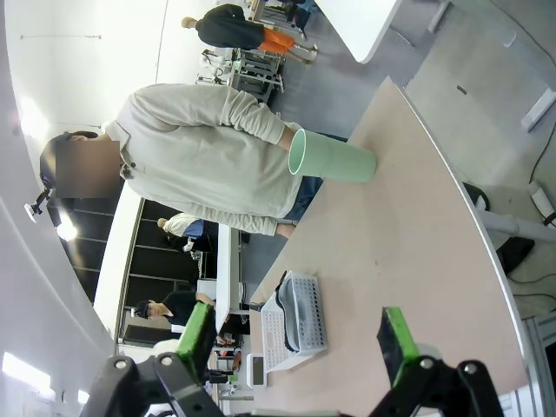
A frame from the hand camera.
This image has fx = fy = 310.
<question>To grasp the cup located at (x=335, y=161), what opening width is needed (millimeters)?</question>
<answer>Roughly 74 millimeters.</answer>
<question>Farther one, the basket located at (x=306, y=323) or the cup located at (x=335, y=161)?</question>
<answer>The basket is more distant.</answer>
